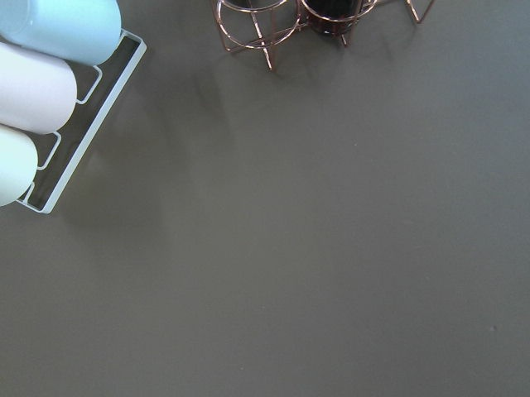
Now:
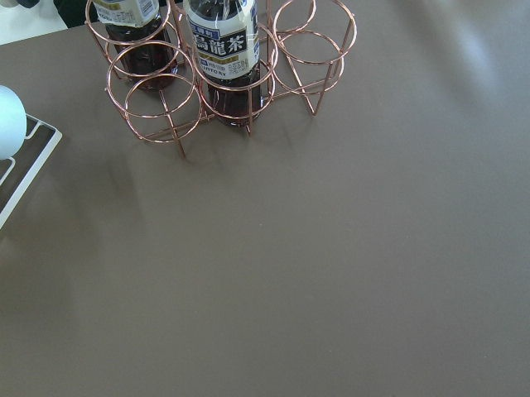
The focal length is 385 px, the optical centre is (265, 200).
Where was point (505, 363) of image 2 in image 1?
out of view
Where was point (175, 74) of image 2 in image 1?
out of view
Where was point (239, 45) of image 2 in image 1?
out of view
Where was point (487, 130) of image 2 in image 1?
out of view
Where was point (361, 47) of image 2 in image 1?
out of view
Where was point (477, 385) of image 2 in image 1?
out of view
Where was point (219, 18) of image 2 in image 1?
out of view
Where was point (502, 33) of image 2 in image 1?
out of view
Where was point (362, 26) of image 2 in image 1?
out of view
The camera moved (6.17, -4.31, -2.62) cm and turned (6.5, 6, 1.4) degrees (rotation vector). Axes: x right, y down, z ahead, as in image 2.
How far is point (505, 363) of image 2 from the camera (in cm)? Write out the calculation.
Same point in image 1: out of view, so can't triangulate
Depth by eye ≈ 42.7 cm
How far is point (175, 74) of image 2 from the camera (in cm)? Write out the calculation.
Same point in image 1: out of view, so can't triangulate
Depth by eye ≈ 49.0 cm
